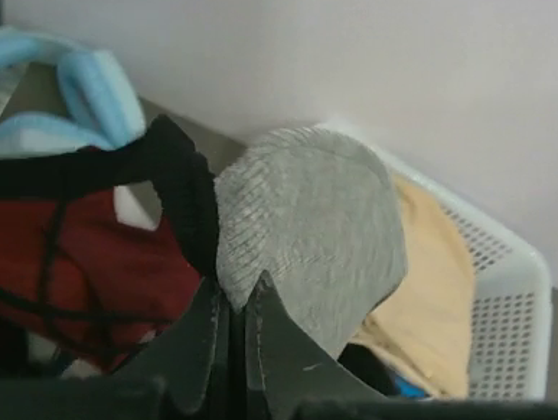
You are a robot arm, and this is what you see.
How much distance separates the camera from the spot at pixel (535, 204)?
approximately 698 millimeters

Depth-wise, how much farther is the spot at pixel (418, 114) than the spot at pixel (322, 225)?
approximately 443 millimeters

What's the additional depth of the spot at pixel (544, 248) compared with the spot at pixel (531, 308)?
approximately 106 millimeters

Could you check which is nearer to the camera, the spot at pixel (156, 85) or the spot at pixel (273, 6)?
the spot at pixel (273, 6)

